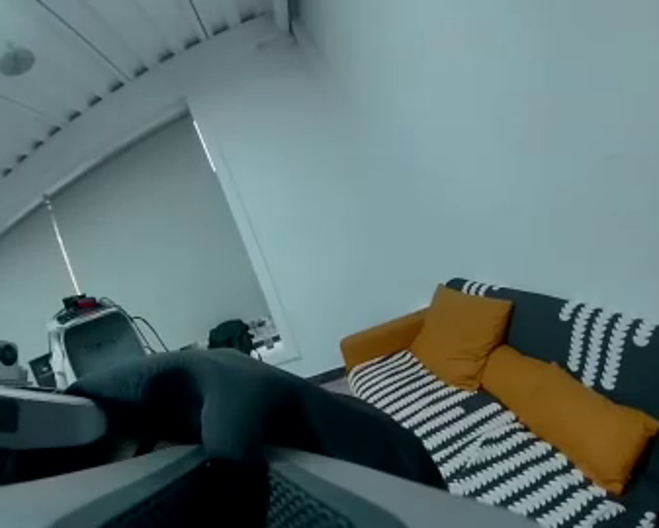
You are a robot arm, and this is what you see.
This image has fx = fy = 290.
Prompt: Depth comparison between the spot at (200,180) and the spot at (464,167): which is farther? Answer in JSON.
Response: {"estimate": "spot at (200,180)"}

Prompt: Report the depth value at the spot at (92,220). (Unit: m) Round it. Answer in JSON.
Response: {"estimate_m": 2.6}

Prompt: Is the spot at (51,175) or is the spot at (32,61) the farther one from the camera? Answer in JSON.
Response: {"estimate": "spot at (51,175)"}

Prompt: Less than 4 m from the camera: is that where the spot at (372,194) is? Answer in JSON.
Response: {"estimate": true}

Prompt: What's the camera's distance to the spot at (468,368)? (Unit: m) Round it. Answer in JSON.
Response: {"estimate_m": 1.4}

Prompt: For the log: distance between the spot at (32,61) and the spot at (464,167)? (Unit: m) Round it. Answer in JSON.
Response: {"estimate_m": 2.6}

